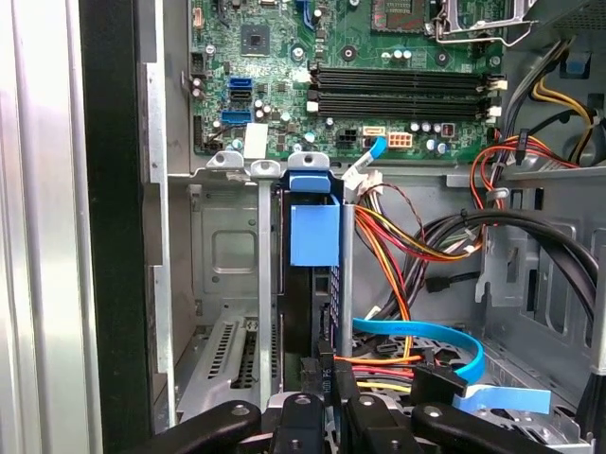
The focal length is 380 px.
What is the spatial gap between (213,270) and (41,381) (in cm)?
18.1

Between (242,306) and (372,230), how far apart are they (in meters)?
0.14

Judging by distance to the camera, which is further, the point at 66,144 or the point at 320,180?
the point at 66,144

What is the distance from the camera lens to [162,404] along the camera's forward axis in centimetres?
15.4

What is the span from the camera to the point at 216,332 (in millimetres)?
285

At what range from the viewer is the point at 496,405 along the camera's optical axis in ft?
0.41

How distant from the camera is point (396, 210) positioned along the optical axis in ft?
1.05

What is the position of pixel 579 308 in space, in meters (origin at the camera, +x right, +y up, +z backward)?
(0.166, -0.046, -0.223)

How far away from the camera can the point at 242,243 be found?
1.037ft

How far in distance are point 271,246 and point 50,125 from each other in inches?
9.87

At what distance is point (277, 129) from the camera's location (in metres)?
0.29

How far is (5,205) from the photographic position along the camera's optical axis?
30.3cm

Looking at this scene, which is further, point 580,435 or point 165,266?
point 580,435

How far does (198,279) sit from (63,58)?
20.6cm

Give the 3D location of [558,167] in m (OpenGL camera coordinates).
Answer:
(0.187, 0.047, -0.271)

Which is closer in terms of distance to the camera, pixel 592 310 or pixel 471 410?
pixel 471 410

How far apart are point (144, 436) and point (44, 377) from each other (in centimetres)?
24.1

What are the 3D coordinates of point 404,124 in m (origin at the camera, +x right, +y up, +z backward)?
(0.082, 0.086, -0.300)

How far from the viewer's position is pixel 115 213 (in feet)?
0.45

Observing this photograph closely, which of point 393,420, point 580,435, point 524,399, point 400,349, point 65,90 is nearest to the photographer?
point 393,420

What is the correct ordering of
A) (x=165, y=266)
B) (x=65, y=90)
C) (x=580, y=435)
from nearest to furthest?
(x=165, y=266)
(x=580, y=435)
(x=65, y=90)

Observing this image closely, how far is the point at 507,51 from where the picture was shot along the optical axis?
0.31m

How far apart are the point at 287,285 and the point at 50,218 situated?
0.25 meters
